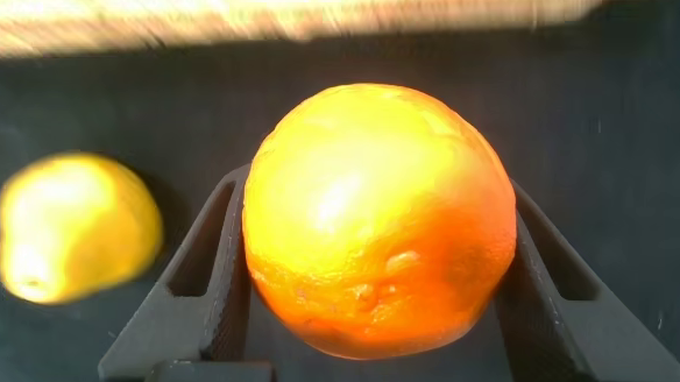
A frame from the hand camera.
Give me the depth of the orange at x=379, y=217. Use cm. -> 7.7 cm
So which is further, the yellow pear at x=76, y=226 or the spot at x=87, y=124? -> The spot at x=87, y=124
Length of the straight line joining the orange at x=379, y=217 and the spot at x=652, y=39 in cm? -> 26.2 cm
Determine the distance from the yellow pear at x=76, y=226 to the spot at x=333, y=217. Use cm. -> 15.4 cm
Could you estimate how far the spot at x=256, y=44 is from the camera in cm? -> 22.3 cm
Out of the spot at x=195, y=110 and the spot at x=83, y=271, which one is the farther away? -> The spot at x=195, y=110
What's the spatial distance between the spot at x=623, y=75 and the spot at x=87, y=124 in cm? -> 33.2 cm
